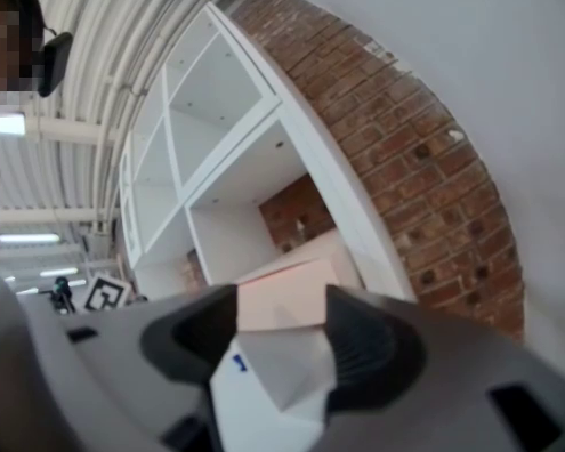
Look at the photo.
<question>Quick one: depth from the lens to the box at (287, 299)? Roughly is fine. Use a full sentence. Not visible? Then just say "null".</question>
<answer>The box at (287, 299) sits 0.17 metres from the camera.</answer>
